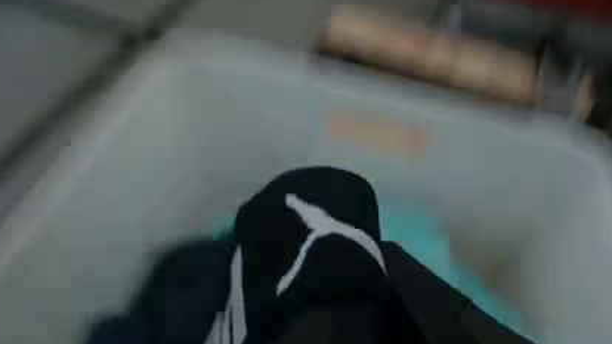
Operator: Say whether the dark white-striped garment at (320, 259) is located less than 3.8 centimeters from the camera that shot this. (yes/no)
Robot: no
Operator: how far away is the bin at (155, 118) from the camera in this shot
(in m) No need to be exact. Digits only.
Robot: 0.33
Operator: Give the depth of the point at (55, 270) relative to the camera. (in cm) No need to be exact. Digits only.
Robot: 26
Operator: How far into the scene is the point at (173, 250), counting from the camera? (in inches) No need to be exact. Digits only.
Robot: 15
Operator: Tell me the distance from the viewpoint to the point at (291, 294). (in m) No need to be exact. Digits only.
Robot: 0.08
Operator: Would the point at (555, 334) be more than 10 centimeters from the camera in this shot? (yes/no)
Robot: yes
